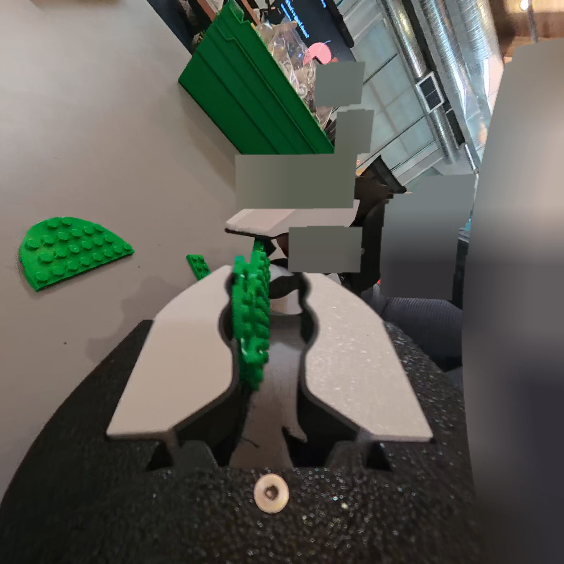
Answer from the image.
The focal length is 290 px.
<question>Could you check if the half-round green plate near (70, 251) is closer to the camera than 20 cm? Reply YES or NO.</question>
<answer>YES</answer>
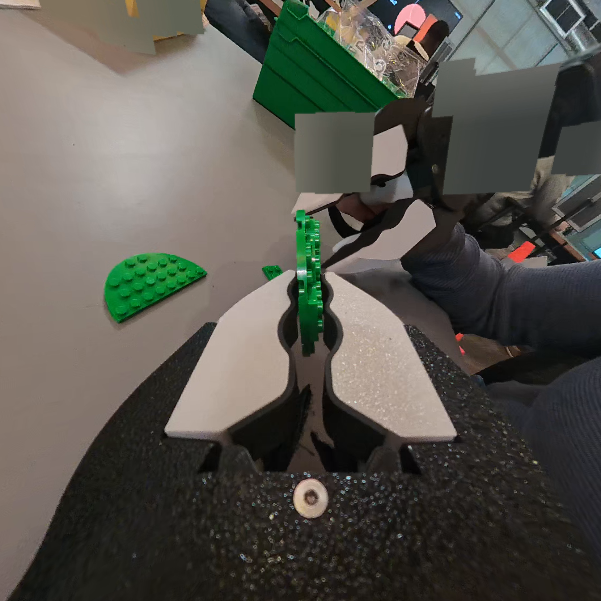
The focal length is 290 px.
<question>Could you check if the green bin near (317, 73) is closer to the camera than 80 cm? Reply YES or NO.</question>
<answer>YES</answer>
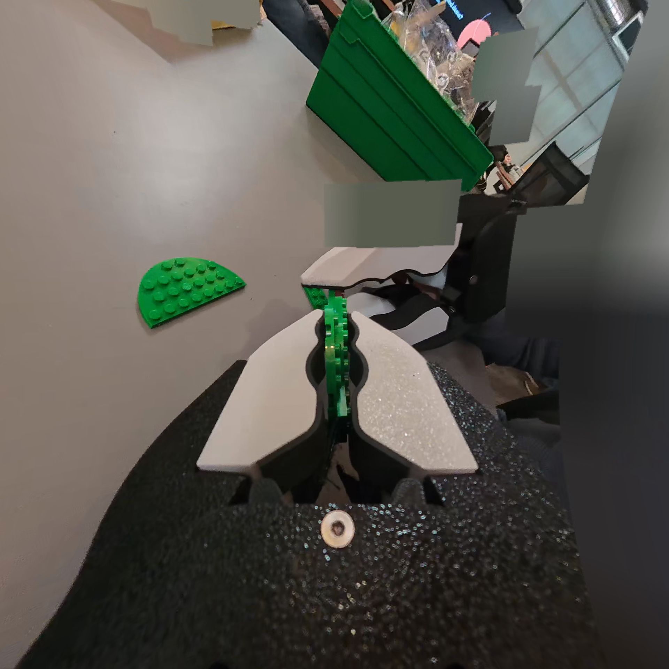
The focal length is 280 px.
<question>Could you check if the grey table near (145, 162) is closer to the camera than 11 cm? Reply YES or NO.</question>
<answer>NO</answer>
